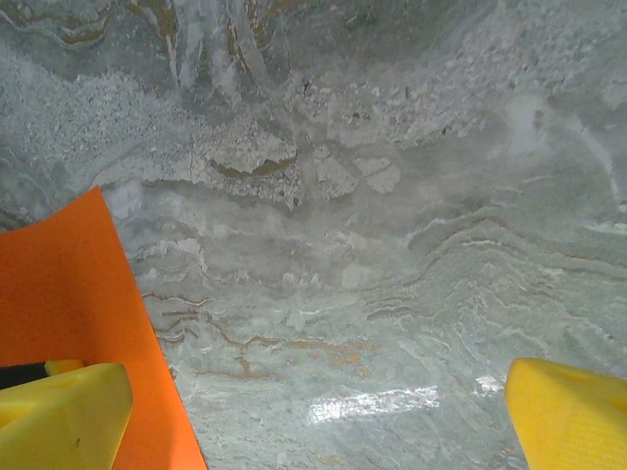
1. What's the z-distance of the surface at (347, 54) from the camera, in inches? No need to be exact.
Roughly 5 inches from the viewpoint.
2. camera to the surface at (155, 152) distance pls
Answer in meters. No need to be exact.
It's 0.17 meters away.
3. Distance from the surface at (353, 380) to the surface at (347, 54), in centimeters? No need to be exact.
My estimate is 12 centimeters.
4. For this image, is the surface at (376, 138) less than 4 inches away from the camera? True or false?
false
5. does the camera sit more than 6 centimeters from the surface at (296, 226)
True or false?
true
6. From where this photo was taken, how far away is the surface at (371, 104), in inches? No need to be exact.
5 inches, roughly.
